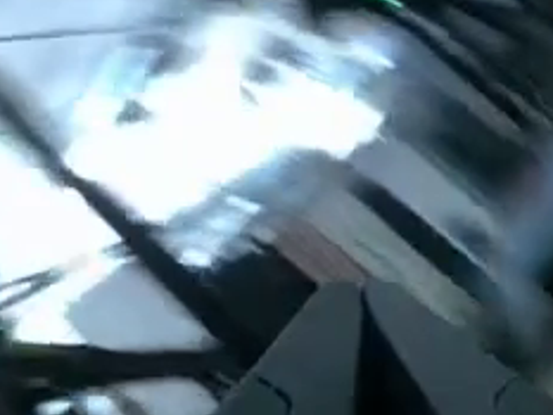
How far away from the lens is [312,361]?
3.06 inches

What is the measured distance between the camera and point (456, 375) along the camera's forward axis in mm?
74

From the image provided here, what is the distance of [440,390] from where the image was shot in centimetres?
7.1

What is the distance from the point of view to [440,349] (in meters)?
0.080

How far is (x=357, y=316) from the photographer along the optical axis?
0.091 meters

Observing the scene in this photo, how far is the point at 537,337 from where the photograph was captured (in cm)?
109.5
